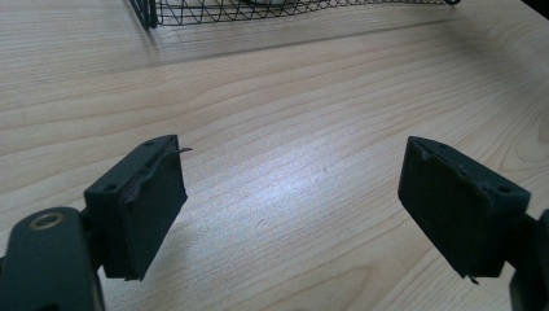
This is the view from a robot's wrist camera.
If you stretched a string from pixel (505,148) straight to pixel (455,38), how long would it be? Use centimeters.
14.6 cm.

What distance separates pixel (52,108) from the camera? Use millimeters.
139 mm.

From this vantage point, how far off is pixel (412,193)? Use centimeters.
9.9 cm.

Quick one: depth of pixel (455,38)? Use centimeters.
29.9 cm.

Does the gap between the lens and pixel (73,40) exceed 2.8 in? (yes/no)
Yes.

